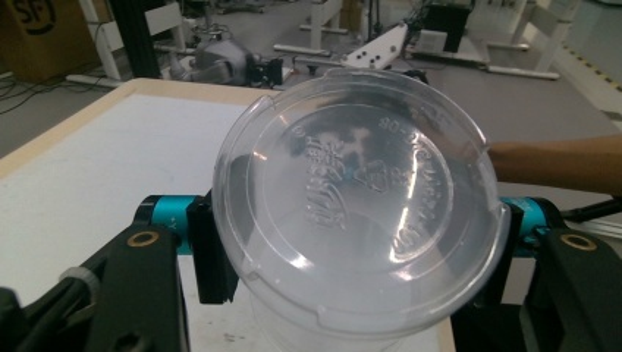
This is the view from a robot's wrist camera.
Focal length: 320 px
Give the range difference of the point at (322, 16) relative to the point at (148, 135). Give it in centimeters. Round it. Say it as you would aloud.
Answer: two hundred twelve centimetres
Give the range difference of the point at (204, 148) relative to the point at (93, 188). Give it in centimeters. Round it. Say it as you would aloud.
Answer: seven centimetres
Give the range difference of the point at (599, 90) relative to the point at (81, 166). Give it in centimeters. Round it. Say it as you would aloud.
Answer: two hundred two centimetres
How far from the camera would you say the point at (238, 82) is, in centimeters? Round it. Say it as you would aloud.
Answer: one hundred ninety-seven centimetres
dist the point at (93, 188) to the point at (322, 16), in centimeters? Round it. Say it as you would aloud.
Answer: two hundred sixty centimetres
